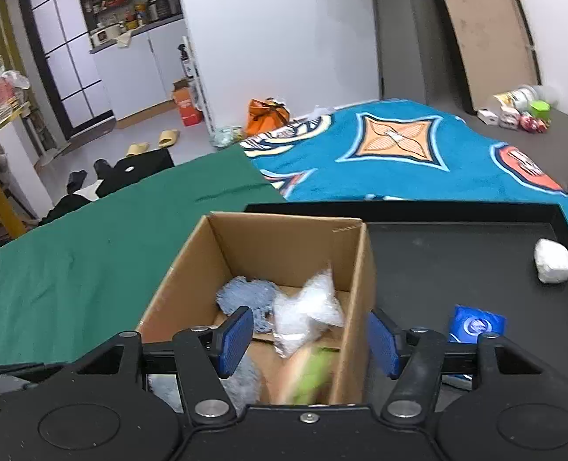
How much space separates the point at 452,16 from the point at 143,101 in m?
2.28

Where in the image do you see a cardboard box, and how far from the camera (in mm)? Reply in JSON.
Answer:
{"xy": [186, 271], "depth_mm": 255}

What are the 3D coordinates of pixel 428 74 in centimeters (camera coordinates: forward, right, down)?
(62.4, 31.8, -35.4)

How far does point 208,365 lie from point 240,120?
148.6cm

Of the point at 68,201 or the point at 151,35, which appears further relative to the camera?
the point at 151,35

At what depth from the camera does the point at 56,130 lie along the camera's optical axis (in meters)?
2.37

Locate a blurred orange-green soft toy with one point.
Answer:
(308,374)

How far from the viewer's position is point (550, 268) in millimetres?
234

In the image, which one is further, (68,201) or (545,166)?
(68,201)

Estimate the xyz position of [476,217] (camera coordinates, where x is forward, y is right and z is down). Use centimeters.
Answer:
(32.1, 21.4, -1.5)

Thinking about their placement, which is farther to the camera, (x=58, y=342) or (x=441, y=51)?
(x=441, y=51)

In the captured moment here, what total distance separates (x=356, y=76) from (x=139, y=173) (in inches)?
43.48

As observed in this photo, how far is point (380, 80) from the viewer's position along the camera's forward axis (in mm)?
1503

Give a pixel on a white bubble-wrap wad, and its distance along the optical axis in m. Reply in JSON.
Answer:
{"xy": [306, 310], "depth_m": 0.253}

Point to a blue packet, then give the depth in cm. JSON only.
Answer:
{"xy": [475, 325], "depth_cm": 22.5}

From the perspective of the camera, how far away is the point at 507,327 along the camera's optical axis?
23.2 centimetres

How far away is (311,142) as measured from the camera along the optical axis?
1.787 feet

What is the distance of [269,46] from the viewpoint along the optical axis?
1.28 m

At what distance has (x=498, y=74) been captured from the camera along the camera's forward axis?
0.61 m

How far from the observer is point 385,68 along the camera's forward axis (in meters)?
1.42

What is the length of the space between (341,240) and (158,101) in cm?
246.9

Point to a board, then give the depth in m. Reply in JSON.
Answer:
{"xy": [484, 34], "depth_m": 0.585}

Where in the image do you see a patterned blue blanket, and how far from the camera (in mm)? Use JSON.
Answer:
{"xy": [387, 156], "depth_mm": 479}
